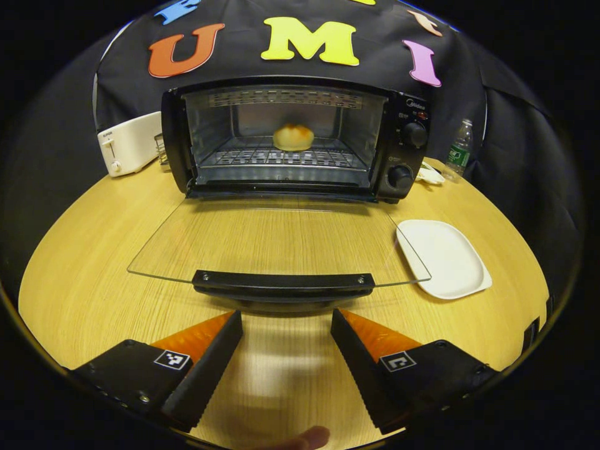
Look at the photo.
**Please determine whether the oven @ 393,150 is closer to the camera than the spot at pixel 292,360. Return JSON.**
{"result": false}

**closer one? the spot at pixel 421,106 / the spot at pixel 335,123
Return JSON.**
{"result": "spot at pixel 421,106"}

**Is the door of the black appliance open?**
Yes, its glass door is folded down.

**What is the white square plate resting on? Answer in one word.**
Table

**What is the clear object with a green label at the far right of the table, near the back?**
A plastic bottle

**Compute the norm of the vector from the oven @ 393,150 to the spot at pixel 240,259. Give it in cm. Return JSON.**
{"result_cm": 22.0}

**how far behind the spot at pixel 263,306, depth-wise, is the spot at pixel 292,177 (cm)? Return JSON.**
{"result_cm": 12.1}

